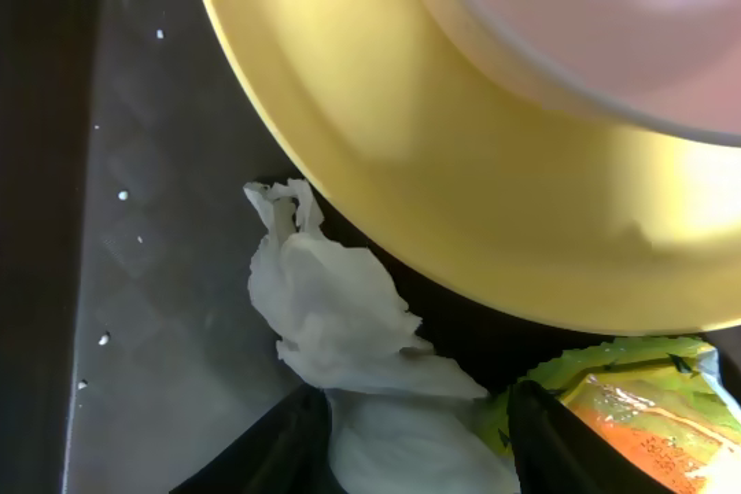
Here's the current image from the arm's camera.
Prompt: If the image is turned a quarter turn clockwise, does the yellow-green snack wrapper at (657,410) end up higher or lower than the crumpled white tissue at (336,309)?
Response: lower

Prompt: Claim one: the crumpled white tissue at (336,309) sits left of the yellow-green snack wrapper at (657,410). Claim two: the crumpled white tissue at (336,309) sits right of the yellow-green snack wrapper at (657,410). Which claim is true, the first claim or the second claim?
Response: the first claim

